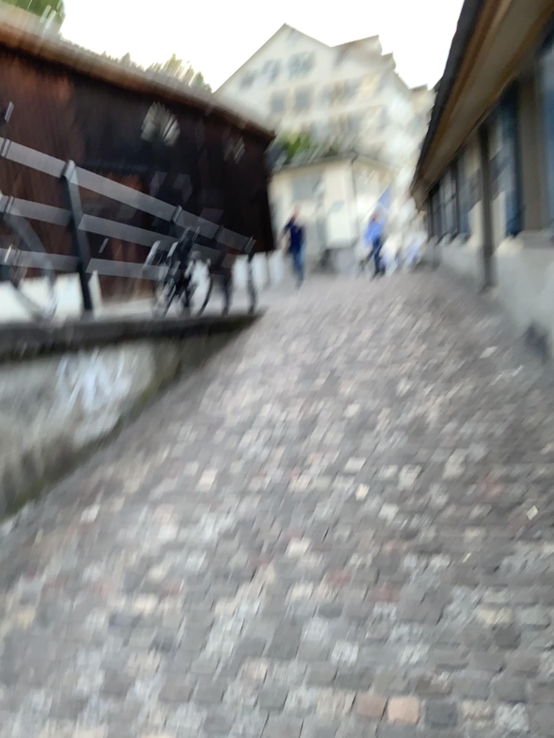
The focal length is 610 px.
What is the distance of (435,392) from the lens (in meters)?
4.53

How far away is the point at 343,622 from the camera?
2121 millimetres

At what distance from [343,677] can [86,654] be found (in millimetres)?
891

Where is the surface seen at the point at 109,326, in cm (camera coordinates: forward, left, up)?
(425, 115, 24)

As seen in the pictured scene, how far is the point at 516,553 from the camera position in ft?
7.92

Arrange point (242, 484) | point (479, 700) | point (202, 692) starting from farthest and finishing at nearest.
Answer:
point (242, 484)
point (202, 692)
point (479, 700)

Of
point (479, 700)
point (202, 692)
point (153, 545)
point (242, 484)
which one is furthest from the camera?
point (242, 484)

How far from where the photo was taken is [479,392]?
173 inches

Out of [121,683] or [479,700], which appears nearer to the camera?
[479,700]

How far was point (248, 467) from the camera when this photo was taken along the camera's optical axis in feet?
11.8

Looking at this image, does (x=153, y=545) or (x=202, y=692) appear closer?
(x=202, y=692)

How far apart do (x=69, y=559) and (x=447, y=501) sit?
1.76 meters

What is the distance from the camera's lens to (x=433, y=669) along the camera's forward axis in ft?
6.06

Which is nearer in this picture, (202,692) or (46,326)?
(202,692)

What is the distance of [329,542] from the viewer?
2666 mm

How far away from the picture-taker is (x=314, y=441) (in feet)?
12.8

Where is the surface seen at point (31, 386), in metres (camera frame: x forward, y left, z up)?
(3.37, 1.34, -0.14)

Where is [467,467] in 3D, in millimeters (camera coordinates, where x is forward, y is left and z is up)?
(3244, -1013, -561)

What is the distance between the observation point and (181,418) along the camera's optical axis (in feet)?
15.1

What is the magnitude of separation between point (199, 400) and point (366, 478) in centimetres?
201

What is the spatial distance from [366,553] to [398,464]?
0.93 m

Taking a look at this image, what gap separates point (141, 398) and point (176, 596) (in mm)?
2645

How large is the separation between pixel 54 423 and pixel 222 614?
1.84 m
